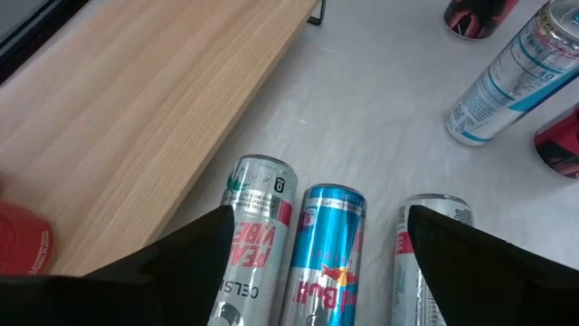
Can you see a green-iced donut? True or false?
false

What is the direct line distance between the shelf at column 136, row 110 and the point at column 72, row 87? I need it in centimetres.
6.3 cm

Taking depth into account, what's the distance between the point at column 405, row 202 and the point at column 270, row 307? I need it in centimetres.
Looks like 14.0 cm.

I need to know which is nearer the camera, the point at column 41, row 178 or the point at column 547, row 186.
The closer one is the point at column 41, row 178.

